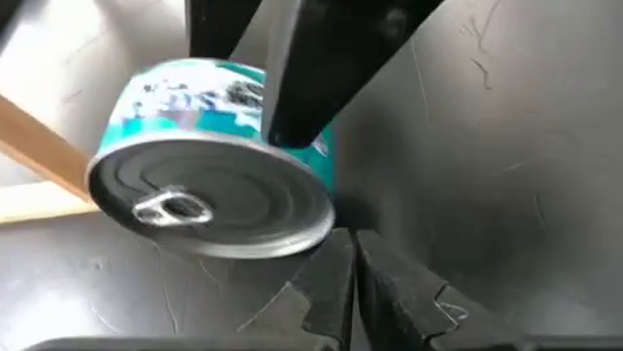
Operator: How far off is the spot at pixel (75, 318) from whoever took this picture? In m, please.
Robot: About 0.203 metres.
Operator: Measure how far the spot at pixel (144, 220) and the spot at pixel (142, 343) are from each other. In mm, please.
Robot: About 110 millimetres.
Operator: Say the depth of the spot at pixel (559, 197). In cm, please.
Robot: About 15.0 centimetres.
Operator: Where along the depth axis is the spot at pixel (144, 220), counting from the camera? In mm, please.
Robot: About 138 millimetres.
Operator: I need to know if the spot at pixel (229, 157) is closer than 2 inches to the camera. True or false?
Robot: False.
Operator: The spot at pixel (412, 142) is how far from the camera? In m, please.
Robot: About 0.185 metres.
